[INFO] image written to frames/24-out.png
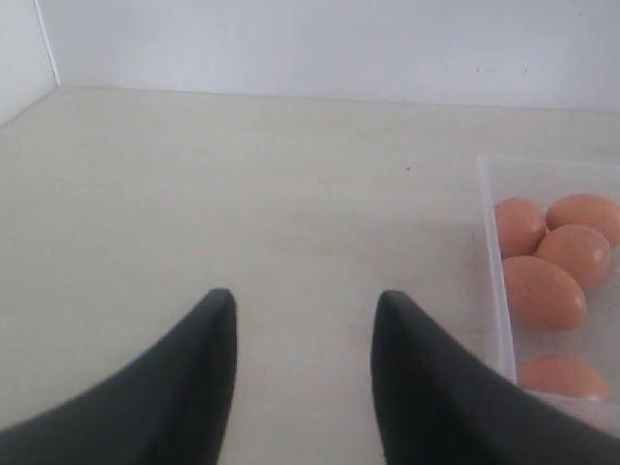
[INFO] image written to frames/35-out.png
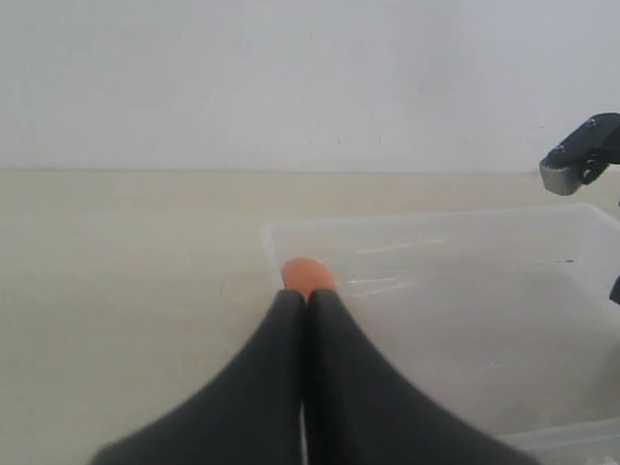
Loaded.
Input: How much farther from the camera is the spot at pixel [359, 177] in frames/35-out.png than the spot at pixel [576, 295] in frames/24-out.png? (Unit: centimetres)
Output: 35.7
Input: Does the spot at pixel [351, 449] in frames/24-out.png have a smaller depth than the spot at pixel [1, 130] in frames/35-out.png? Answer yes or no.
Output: yes
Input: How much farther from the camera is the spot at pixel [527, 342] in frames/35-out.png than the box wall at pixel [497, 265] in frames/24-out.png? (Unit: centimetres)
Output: 11.9
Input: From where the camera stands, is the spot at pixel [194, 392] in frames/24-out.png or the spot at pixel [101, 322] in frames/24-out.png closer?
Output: spot at pixel [194, 392] in frames/24-out.png
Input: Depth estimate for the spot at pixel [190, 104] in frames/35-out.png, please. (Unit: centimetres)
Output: 62.7
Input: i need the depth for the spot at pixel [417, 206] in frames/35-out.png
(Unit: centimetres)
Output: 61.9
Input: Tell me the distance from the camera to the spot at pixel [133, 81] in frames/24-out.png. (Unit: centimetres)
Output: 71.6
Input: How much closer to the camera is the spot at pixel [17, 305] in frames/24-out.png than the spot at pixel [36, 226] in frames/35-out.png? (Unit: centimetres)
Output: 16.8
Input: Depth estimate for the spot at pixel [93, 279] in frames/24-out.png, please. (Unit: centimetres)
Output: 40.9
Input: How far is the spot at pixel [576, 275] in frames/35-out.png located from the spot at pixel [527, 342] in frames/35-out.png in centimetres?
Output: 11.6
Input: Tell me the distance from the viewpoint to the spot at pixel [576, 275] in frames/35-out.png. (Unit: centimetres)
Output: 49.8
